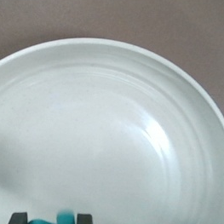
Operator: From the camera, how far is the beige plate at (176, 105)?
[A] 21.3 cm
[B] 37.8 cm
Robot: [A]
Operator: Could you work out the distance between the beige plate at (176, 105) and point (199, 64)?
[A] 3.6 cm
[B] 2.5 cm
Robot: [A]
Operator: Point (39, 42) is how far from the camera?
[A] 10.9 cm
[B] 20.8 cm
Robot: [B]
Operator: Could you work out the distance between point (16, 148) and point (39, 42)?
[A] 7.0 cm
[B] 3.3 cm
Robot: [A]
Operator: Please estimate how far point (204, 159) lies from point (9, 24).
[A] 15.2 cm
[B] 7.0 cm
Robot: [A]
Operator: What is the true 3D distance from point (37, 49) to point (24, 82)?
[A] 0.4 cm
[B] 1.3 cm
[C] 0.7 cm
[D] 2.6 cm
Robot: [D]
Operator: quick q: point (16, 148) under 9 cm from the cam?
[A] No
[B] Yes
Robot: [A]
